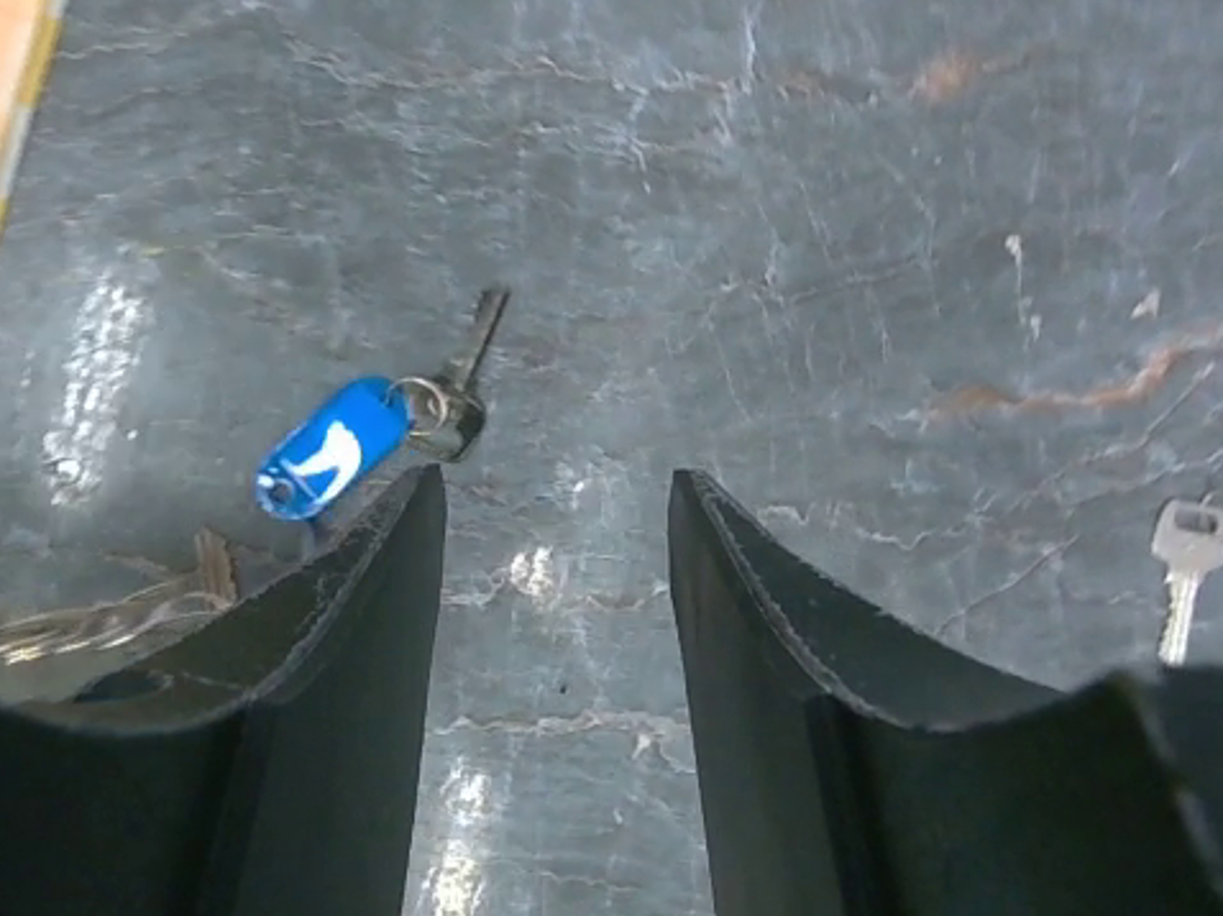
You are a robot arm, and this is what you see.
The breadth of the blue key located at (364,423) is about 0.020 m.
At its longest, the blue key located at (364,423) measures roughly 0.048 m.
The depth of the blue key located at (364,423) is 0.276 m.
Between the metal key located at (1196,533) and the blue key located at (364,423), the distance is 0.257 m.
